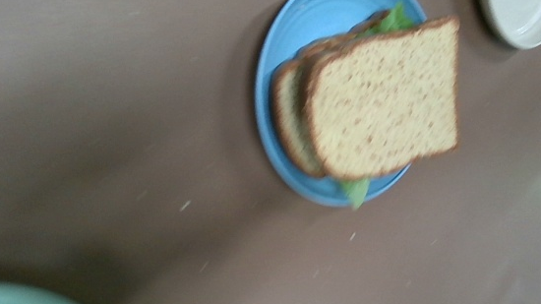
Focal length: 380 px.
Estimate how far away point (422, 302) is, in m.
0.50
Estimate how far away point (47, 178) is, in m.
0.24
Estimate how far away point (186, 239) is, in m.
0.30
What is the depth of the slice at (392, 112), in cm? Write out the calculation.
Real size: about 11.1 cm
Edges: (373, 36), (405, 165)
Size in pixels = sqrt((405 - 373)^2 + (165 - 36)^2) = 133 px
Depth = focal length * real size / size in pixels = 380 * 11.1 / 133 = 31.7 cm
